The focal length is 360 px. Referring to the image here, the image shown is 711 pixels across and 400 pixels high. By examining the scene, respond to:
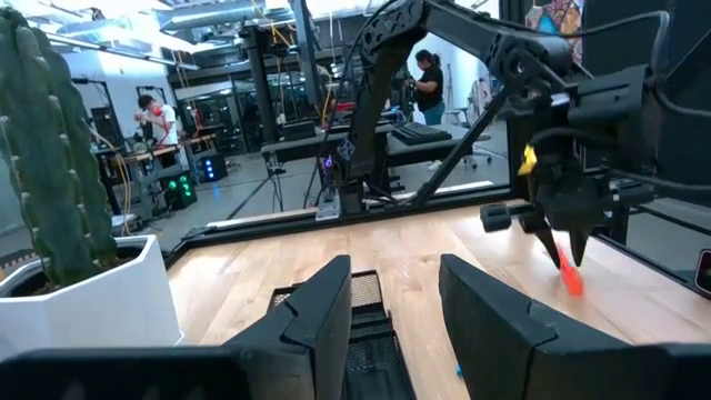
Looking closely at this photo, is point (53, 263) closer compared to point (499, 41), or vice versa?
point (53, 263)

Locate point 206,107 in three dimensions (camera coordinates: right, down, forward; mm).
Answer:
(-2042, -1297, 4797)

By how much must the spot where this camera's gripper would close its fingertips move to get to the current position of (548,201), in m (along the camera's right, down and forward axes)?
(0.196, -0.022, 0.279)

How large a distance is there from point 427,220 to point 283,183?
0.82m

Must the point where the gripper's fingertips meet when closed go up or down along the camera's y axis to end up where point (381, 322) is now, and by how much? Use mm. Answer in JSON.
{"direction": "down", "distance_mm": 97}

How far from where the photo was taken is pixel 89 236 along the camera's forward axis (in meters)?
0.34

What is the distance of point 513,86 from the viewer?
392mm

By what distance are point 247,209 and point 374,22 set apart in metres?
3.21

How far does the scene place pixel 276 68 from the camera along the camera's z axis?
146.6cm

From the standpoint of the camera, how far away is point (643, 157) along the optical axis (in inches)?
13.55

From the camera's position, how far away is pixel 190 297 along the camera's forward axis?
55.4 cm

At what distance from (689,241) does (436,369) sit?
96.13 inches

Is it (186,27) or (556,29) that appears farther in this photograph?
(186,27)

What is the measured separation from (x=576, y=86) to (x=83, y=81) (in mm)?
5244

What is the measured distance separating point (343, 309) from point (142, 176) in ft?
15.05

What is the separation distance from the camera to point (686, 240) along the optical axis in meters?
2.02

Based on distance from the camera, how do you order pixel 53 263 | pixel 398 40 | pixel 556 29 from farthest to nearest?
pixel 556 29
pixel 398 40
pixel 53 263

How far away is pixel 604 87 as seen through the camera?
1.136 ft

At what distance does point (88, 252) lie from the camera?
335mm

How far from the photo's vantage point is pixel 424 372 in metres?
0.33

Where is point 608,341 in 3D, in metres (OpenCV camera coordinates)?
(0.041, 0.023, 0.059)

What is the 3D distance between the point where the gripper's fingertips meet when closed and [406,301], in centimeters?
36.4

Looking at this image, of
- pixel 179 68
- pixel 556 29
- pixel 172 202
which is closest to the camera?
pixel 556 29

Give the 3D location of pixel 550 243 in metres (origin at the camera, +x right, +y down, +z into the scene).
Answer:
(0.241, 0.050, 0.449)

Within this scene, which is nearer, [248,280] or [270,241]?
[248,280]

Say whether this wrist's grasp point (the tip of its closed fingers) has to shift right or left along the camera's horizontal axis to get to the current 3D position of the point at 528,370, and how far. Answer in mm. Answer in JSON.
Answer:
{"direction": "right", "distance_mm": 18}

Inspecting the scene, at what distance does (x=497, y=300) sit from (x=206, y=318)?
49.8 centimetres
